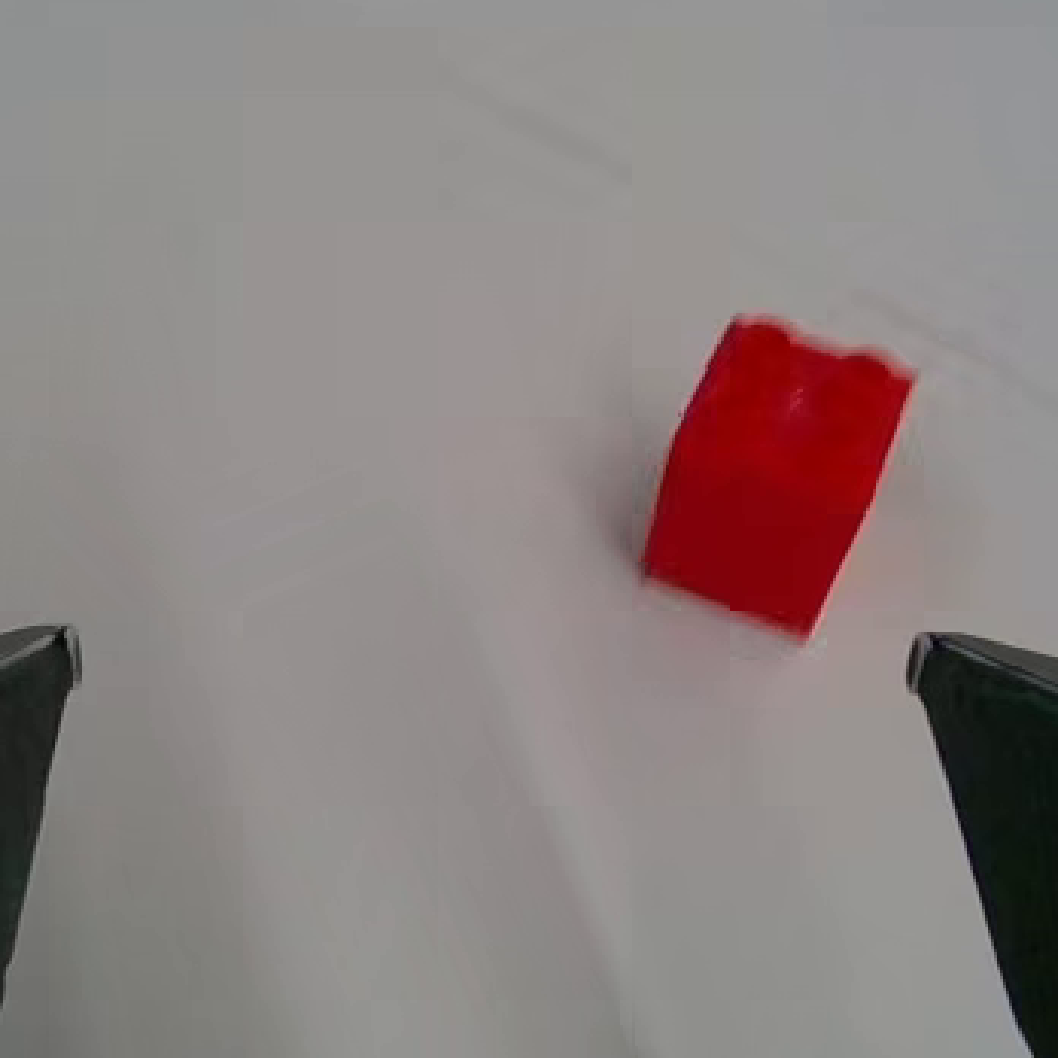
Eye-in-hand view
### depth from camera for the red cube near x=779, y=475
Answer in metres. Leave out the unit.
0.187

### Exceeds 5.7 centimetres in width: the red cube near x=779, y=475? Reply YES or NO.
NO

